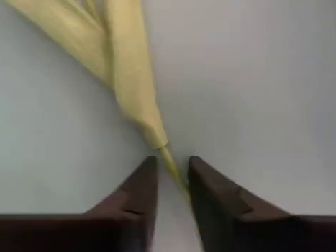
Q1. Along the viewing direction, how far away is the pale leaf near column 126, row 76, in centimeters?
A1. 7.5 cm

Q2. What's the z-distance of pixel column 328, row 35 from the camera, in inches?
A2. 3.2 in

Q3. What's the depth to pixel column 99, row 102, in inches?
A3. 3.1 in

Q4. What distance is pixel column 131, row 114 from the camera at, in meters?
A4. 0.078 m

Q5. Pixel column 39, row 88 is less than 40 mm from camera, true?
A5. No

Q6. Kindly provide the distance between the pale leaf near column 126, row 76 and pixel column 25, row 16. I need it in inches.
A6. 1.6 in

